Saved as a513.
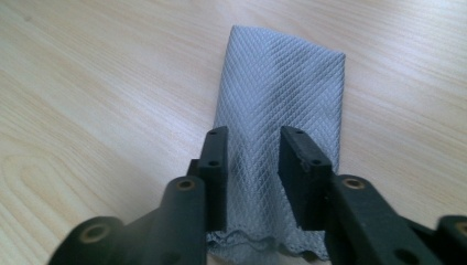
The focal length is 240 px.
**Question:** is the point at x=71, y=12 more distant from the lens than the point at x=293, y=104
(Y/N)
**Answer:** Y

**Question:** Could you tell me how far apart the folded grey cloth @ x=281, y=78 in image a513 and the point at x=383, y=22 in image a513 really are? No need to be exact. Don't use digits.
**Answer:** Twelve centimetres

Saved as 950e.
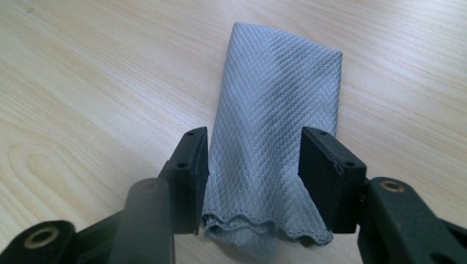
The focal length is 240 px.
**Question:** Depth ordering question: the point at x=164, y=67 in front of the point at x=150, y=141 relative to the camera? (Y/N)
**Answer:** N

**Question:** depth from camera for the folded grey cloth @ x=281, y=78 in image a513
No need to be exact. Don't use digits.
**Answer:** Fourteen centimetres

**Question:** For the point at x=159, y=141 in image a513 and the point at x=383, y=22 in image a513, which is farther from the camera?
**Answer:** The point at x=383, y=22 in image a513

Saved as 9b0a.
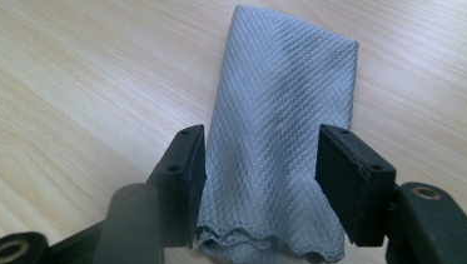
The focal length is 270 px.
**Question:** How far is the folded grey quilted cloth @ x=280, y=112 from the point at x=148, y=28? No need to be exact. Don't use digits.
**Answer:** Eleven centimetres

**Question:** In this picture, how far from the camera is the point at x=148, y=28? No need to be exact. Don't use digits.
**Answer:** Eighteen centimetres

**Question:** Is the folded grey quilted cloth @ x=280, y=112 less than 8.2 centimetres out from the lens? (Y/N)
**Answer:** N

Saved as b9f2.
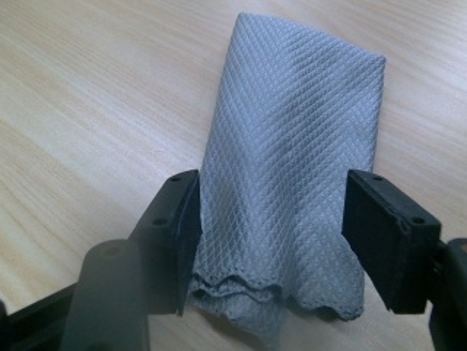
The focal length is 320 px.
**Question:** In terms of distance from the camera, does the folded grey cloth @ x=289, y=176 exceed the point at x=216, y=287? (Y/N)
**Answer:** Y

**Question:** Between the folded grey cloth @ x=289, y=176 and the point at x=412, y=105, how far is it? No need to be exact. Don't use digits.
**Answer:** Eight centimetres

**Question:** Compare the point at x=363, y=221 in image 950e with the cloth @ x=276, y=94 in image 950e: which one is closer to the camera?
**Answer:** The point at x=363, y=221 in image 950e

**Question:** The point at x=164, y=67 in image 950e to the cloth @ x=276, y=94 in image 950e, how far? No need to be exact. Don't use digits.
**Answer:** Eight centimetres

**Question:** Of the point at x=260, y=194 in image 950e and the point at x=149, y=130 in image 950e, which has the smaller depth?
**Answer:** The point at x=260, y=194 in image 950e

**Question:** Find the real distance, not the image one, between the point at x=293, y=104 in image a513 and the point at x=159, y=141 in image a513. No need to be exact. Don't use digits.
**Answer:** Eight centimetres

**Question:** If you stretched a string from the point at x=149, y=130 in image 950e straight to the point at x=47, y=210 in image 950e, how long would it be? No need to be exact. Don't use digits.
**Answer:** Six centimetres

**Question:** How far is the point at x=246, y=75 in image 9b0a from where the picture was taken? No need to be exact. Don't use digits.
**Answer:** Fourteen centimetres

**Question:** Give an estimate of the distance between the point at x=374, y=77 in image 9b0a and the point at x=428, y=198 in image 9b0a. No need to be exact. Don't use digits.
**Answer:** Twelve centimetres

